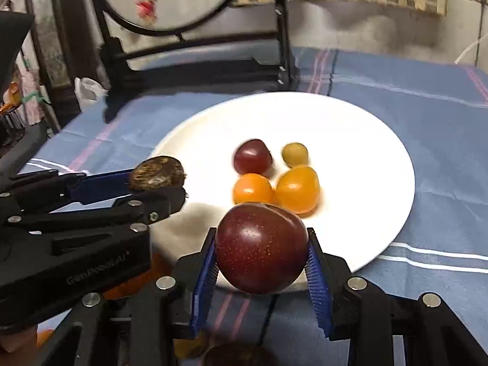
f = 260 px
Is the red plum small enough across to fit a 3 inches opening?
Yes.
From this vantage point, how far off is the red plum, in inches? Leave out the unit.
3.6
